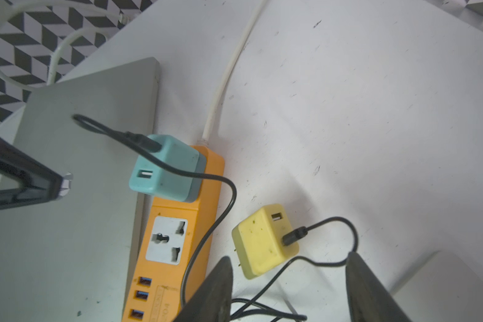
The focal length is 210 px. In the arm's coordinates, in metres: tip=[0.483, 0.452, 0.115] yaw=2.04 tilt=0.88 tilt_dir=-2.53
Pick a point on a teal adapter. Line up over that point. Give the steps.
Teal adapter: pixel (155, 181)
Where the gripper would land: (282, 256)
Gap right in the image ≈ -0.084 m
Gap up in the image ≈ 0.045 m
Image right, in the arm's axes = (cos(yaw), sin(yaw)) = (cos(2.04), sin(2.04)) = (-0.452, 0.892)
Image up, in the arm's axes = (-sin(yaw), cos(yaw)) = (-0.892, -0.452)
Move = gap right × image right + gap up × image up = -0.084 × (-0.452, 0.892) + 0.045 × (-0.892, -0.452) = (-0.002, -0.095) m
Target = tip + move = (0.483, 0.452) + (-0.002, -0.095) = (0.481, 0.357) m
Distance to move = √((-0.002)² + (-0.095)²) = 0.095 m
Lined up already (within 0.02 m)? 0.095 ≥ 0.02, so no
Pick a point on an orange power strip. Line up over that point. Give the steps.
Orange power strip: pixel (153, 306)
Where the gripper would land: (282, 256)
Gap right in the image ≈ -0.102 m
Gap up in the image ≈ -0.035 m
Image right, in the arm's axes = (cos(yaw), sin(yaw)) = (cos(2.04), sin(2.04)) = (-0.452, 0.892)
Image up, in the arm's axes = (-sin(yaw), cos(yaw)) = (-0.892, -0.452)
Move = gap right × image right + gap up × image up = -0.102 × (-0.452, 0.892) + (-0.035) × (-0.892, -0.452) = (0.077, -0.075) m
Target = tip + move = (0.483, 0.452) + (0.077, -0.075) = (0.560, 0.377) m
Distance to move = √(0.077² + (-0.075)²) = 0.107 m
Lined up already (within 0.02 m)? 0.107 ≥ 0.02, so no
